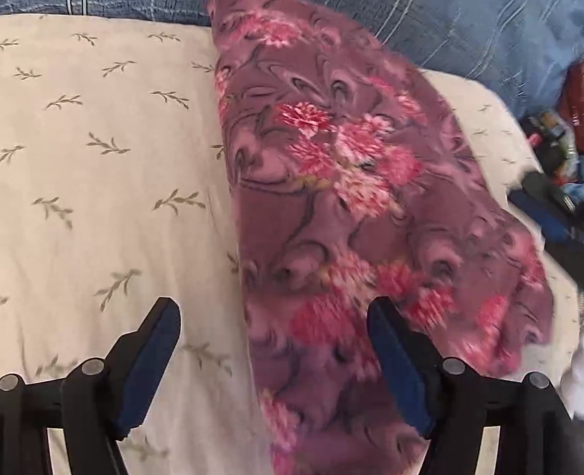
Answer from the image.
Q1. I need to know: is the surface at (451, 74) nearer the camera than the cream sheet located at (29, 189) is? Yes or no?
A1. no

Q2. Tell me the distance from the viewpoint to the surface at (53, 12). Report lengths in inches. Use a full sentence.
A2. The surface at (53, 12) sits 6.5 inches from the camera.

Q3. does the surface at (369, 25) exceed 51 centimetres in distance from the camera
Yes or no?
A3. no

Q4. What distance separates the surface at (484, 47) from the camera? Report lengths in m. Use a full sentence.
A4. Along the camera's viewing axis, the surface at (484, 47) is 0.339 metres out.

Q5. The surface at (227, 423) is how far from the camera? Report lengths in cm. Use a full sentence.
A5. The distance between the lens and the surface at (227, 423) is 14.1 centimetres.

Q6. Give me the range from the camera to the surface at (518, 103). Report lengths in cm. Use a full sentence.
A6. From the viewpoint of this photo, the surface at (518, 103) is 44.0 centimetres away.

